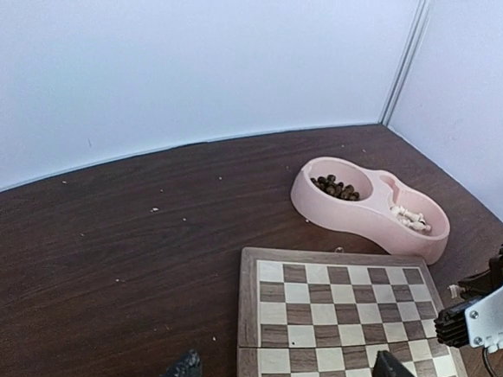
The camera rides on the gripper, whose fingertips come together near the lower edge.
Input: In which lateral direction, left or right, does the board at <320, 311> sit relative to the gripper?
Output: The answer is right.
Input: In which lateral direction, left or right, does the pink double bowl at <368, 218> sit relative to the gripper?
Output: The answer is right.
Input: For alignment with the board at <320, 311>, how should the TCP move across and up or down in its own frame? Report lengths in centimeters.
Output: Shift 4.0 centimeters right and 15.7 centimeters down.
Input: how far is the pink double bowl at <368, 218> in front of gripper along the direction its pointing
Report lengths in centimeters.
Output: 36.1 centimeters ahead.
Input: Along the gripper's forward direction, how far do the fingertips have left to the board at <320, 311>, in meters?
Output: The board at <320, 311> is 0.197 meters ahead.
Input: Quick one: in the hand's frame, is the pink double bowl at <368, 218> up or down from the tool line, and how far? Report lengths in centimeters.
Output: Move 10.8 centimeters down.
